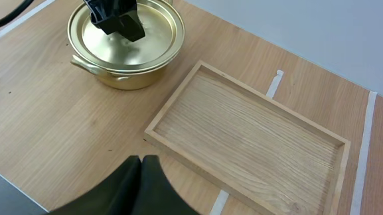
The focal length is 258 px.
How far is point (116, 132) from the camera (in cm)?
36.8
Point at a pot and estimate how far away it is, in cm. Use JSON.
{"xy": [125, 80], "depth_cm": 36.9}
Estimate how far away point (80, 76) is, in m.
0.412
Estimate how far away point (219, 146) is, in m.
0.367
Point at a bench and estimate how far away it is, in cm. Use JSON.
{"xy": [38, 127], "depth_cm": 35.7}
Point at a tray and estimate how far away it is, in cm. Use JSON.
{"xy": [250, 141], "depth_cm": 37.6}
